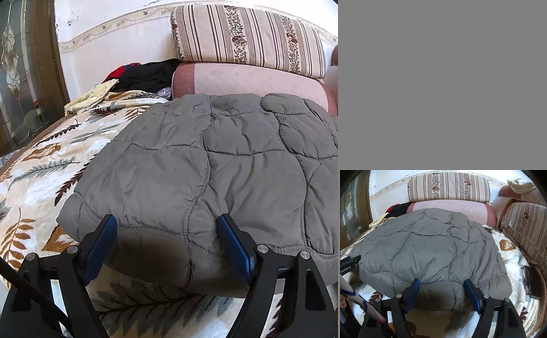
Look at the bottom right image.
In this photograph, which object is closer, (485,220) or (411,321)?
(411,321)

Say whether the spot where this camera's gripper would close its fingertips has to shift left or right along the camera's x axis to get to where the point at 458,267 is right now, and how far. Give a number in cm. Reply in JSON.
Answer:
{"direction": "right", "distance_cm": 2.2}

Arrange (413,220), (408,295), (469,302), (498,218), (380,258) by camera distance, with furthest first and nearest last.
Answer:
1. (498,218)
2. (413,220)
3. (380,258)
4. (469,302)
5. (408,295)

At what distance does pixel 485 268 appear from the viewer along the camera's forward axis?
0.112 meters

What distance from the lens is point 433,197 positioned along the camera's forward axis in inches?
20.80

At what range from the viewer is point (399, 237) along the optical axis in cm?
14.5

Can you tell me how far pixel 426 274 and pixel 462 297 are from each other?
0.058 m

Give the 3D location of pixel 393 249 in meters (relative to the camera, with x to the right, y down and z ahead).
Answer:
(-0.090, -0.017, 0.126)

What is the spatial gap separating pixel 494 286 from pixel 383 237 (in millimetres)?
250

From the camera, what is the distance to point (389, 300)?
0.207ft

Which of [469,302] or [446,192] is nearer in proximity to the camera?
[469,302]

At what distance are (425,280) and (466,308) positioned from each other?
0.074 meters

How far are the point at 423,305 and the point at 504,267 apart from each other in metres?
0.153

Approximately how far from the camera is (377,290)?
0.116 metres

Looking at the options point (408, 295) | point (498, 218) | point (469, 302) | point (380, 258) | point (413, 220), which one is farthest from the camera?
point (498, 218)

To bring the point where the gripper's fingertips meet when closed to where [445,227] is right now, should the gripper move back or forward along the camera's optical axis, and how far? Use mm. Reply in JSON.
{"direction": "forward", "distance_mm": 52}

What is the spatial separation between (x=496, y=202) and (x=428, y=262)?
0.902 metres

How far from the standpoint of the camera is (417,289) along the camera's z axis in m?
0.092

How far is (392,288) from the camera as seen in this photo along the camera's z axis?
0.102 m

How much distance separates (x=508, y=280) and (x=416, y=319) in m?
0.178

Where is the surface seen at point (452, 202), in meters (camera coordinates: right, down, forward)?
(0.079, -0.456, 0.524)

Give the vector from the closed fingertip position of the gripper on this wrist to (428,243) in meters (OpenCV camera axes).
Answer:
(-0.026, -0.065, 0.009)

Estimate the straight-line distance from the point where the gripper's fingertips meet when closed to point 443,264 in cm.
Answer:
3.1

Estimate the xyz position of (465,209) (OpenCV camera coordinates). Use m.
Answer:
(0.184, -0.390, 0.513)

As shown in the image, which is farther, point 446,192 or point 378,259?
point 446,192

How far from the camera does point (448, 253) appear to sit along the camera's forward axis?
131 millimetres

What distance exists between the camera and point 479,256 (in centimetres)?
12.9
